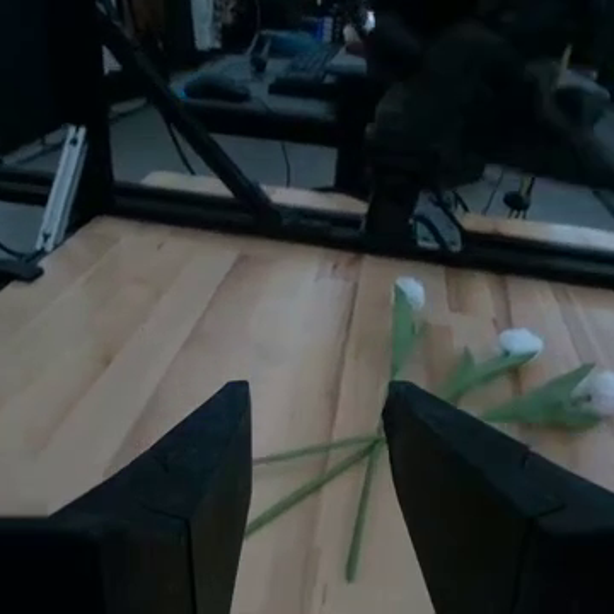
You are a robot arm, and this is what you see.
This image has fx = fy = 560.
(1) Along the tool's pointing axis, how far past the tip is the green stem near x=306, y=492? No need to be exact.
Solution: 8 inches
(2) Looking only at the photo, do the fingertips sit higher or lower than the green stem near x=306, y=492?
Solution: higher
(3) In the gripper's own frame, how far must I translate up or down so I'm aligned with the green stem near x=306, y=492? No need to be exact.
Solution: down 7 inches
